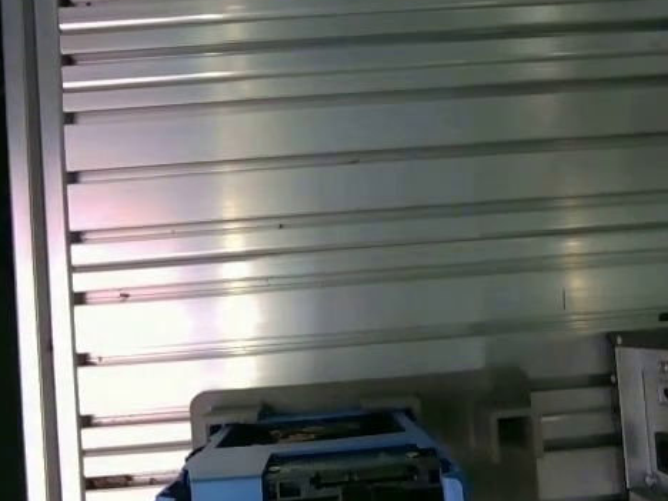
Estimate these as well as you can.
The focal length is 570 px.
Can you tell how far the disk at <307, 476> is from the camera? Report lengths in millimeters.
~208mm
Please compare the spot at pixel <187, 467> and the spot at pixel <441, 20> and say which is nearer to the camera.
The spot at pixel <187, 467>
what depth is the spot at pixel <595, 307> at
Report lengths in millimeters.
~374mm
Between the spot at pixel <390, 33> and the spot at pixel <7, 331>, which is at greater depth?
The spot at pixel <7, 331>
Give me the range from the camera to the spot at pixel <299, 140>. Report lengths in millimeters.
~384mm
